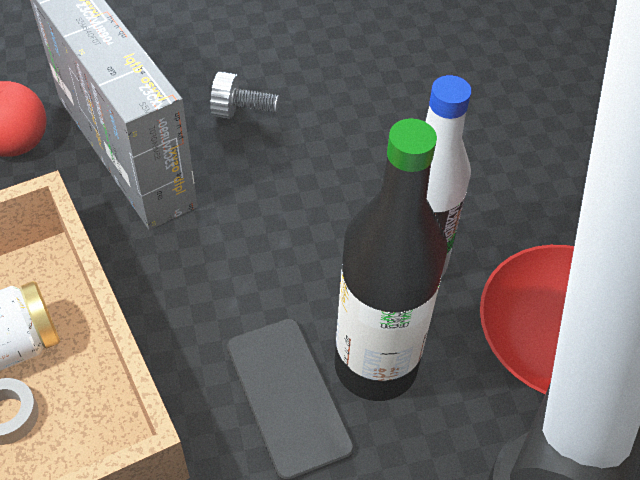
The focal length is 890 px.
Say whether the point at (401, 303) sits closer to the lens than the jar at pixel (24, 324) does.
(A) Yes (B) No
A
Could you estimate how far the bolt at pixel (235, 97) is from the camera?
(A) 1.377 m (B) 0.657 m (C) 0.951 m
C
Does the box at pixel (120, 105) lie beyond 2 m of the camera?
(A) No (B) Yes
A
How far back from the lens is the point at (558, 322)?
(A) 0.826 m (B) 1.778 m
A
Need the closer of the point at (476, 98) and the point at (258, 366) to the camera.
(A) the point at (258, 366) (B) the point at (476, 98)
A
